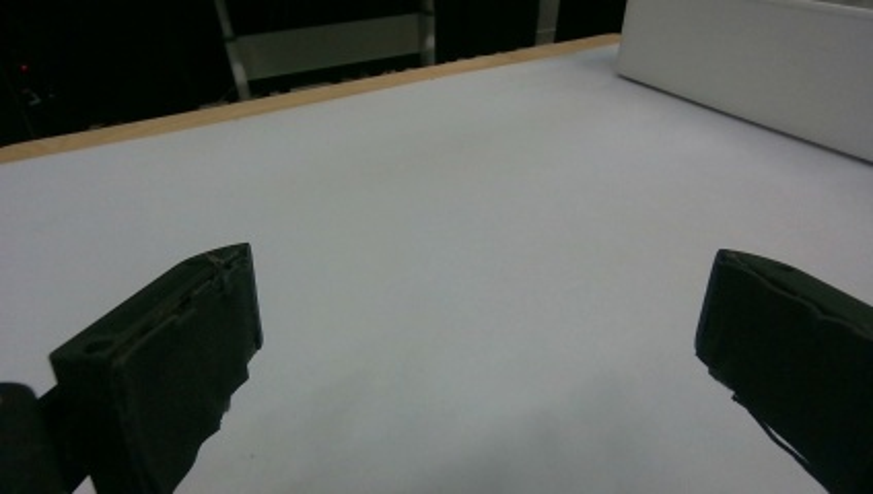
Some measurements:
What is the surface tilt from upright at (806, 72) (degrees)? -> 3
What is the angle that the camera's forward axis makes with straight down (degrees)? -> 51
